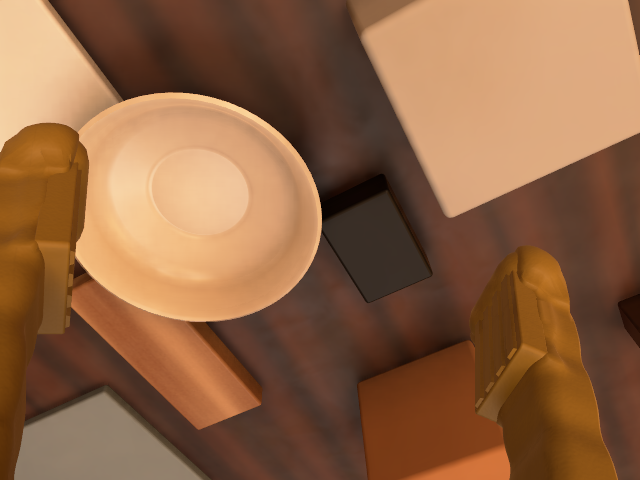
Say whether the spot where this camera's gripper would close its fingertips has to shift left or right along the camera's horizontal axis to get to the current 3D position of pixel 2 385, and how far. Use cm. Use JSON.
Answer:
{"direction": "left", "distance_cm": 3.5}

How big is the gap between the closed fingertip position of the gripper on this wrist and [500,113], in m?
0.095

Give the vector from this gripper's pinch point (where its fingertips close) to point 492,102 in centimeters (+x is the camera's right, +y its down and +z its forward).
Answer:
(6.4, -4.6, 4.9)

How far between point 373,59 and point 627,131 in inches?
3.77

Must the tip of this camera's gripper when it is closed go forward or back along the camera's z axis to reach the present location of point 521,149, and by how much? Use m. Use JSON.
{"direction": "forward", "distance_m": 0.058}

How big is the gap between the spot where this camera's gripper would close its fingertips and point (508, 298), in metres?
0.052

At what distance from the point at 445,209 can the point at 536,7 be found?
0.075m

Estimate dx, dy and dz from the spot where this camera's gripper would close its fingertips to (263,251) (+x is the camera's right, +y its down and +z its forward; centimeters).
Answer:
(-2.4, 0.7, 14.7)

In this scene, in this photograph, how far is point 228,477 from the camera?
40.7 cm

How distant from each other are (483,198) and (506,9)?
0.220 feet

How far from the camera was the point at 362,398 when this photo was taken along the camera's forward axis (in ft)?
1.119

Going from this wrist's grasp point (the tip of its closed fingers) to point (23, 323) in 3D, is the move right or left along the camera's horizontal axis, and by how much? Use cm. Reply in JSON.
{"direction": "left", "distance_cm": 3.9}

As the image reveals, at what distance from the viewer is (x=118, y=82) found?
0.807ft

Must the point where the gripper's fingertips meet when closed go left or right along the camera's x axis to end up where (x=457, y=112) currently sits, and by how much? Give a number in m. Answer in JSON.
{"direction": "right", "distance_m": 0.053}

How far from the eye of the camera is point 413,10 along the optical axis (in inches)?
6.62

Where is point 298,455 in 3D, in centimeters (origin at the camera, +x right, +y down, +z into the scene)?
(-1.6, 15.8, 39.5)

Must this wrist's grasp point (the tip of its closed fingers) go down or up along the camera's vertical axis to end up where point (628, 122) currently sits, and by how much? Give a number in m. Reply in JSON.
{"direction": "up", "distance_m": 0.041}

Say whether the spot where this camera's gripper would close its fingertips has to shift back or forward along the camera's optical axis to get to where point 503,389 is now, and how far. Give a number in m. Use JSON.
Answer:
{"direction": "back", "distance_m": 0.024}

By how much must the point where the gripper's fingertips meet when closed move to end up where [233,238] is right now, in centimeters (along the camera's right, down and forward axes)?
(-4.0, 0.0, 14.7)

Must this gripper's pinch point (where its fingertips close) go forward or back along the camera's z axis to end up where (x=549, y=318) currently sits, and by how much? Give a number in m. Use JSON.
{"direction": "back", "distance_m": 0.018}
